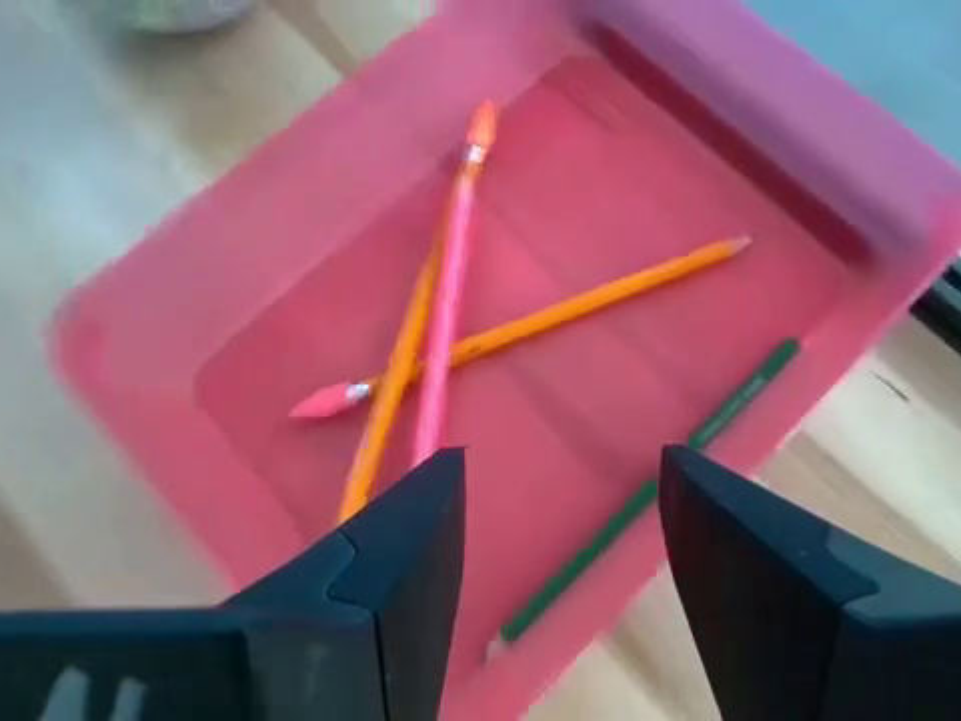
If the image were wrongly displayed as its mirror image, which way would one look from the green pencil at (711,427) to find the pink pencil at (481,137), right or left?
right
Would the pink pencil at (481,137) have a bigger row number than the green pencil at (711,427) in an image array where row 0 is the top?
no
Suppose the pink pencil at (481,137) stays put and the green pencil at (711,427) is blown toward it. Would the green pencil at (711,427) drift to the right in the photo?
no
